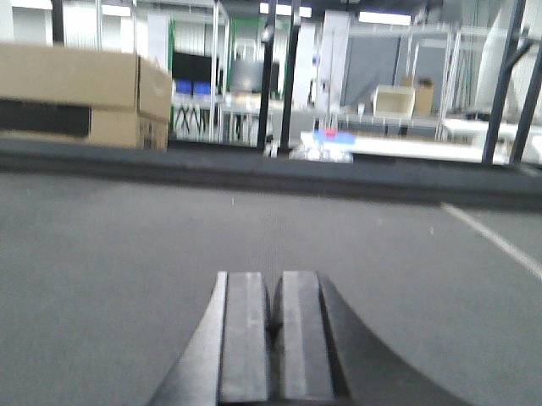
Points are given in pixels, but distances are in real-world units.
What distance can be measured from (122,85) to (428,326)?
799mm

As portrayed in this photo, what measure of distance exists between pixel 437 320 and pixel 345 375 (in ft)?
1.47

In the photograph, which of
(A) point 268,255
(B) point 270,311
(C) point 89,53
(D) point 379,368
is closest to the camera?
(D) point 379,368

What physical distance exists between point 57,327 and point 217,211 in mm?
416

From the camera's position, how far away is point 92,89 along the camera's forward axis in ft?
3.11

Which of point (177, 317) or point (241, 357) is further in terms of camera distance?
point (177, 317)

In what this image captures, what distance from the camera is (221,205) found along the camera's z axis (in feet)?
2.74

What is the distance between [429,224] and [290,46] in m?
1.16

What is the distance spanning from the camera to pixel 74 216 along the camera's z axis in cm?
72.2

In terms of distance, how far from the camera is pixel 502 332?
0.46m

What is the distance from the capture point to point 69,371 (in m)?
0.36

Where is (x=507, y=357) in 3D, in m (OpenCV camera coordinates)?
(0.233, 0.166, 0.414)

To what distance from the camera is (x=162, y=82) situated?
1.08 m

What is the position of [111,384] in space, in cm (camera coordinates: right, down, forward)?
(-13.0, 16.0, 34.5)

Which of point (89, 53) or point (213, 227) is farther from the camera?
point (89, 53)

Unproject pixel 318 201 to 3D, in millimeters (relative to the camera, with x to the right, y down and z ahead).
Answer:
(105, 27, 908)

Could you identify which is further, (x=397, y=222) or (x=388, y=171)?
(x=388, y=171)

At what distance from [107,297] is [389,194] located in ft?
2.27

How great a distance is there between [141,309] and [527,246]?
64.8cm

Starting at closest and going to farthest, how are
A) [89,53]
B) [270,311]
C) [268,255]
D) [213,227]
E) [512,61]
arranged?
[270,311], [268,255], [213,227], [89,53], [512,61]

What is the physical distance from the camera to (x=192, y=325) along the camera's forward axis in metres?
0.43

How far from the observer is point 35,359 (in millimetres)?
368

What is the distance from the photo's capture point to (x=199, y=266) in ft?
1.86
